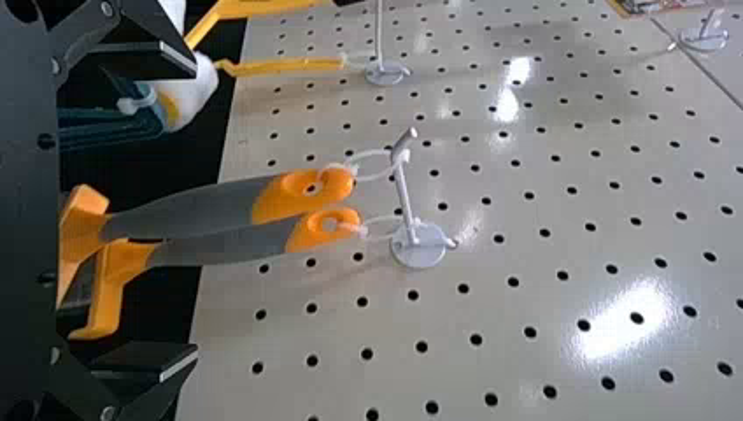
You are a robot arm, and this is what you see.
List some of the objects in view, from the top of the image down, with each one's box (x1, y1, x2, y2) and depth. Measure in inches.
- white perforated pegboard: [179, 0, 743, 421], 10.1 in
- white metal pegboard hook: [364, 0, 412, 86], 13.0 in
- white metal pegboard hook: [678, 7, 729, 53], 12.9 in
- yellow handled tool: [216, 58, 345, 77], 12.3 in
- white metal pegboard hook: [391, 128, 457, 268], 9.1 in
- orange gray handled tool: [58, 168, 354, 305], 6.9 in
- orange gray handled tool: [70, 209, 361, 340], 8.1 in

